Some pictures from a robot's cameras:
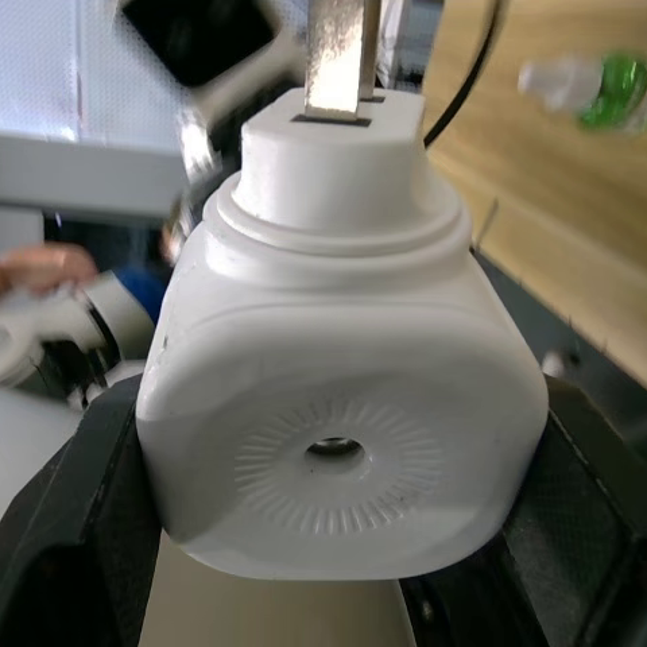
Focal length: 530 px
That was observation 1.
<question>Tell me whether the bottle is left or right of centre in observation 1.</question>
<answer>Right</answer>
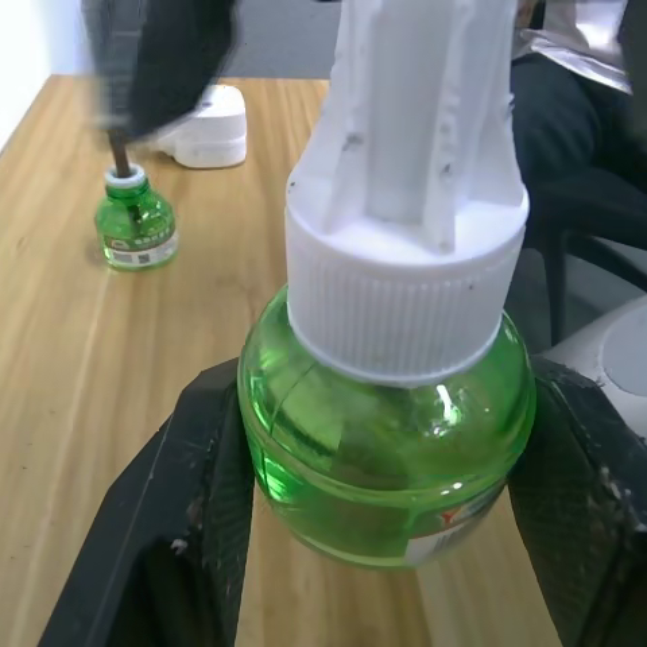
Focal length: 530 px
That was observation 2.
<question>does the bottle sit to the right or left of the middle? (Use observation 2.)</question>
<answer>Left</answer>
